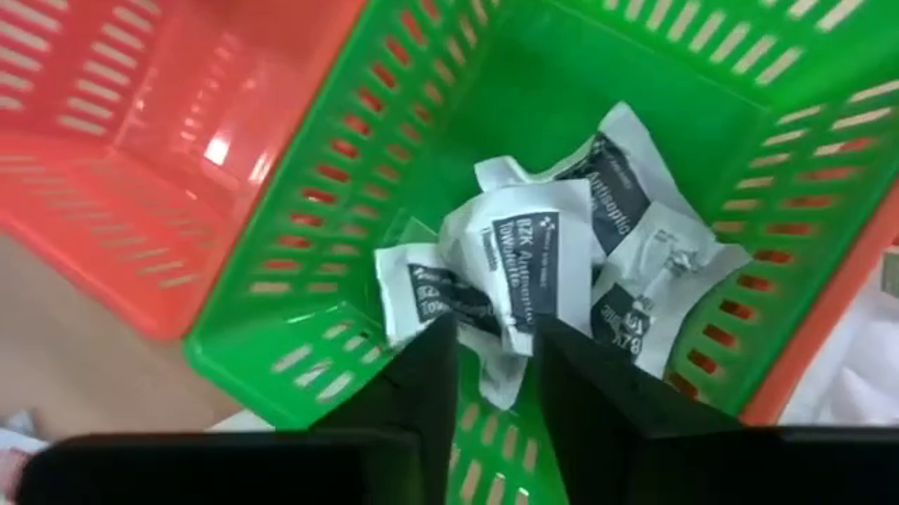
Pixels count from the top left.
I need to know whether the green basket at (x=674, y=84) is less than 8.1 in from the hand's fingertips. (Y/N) Y.
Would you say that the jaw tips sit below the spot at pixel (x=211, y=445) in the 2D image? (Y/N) N.
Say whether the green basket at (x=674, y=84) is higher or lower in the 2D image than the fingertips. Higher.
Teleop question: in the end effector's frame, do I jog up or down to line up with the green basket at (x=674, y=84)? Up.
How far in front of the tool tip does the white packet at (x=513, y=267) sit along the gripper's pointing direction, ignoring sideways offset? About 2.0 cm.
